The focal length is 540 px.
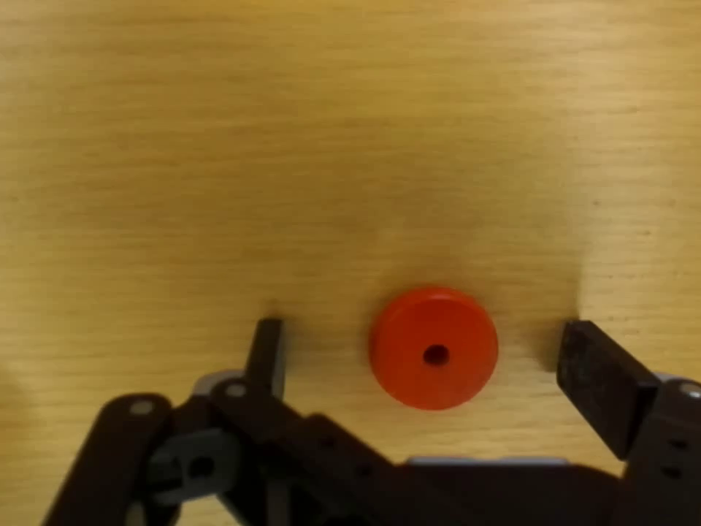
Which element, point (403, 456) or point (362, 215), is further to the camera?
point (403, 456)

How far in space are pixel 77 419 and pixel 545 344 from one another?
0.147 meters

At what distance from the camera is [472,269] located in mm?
156

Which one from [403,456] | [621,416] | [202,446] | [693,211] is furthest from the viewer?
[403,456]

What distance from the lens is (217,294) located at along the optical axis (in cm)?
15.3

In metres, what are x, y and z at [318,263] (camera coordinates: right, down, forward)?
(-0.009, 0.000, 0.152)

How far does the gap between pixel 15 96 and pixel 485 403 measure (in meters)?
0.159

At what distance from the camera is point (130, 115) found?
0.135 meters

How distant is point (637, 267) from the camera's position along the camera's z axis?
0.521 feet

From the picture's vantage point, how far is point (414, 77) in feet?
0.449

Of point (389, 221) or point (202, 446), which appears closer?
point (202, 446)

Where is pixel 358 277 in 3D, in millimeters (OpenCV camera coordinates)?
(2, 4, 154)

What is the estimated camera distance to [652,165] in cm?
14.9

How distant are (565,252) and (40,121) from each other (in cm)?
14.6

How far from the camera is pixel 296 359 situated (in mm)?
162

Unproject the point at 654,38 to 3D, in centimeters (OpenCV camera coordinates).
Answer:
(7.5, -5.6, 13.8)

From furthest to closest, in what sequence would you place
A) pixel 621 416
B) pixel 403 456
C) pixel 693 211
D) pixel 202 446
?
pixel 403 456
pixel 693 211
pixel 621 416
pixel 202 446

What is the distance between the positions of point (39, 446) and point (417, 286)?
0.131 metres

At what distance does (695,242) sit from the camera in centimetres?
15.7

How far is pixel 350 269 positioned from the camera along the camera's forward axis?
0.153 m

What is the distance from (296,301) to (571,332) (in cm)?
7.9

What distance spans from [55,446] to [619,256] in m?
0.182
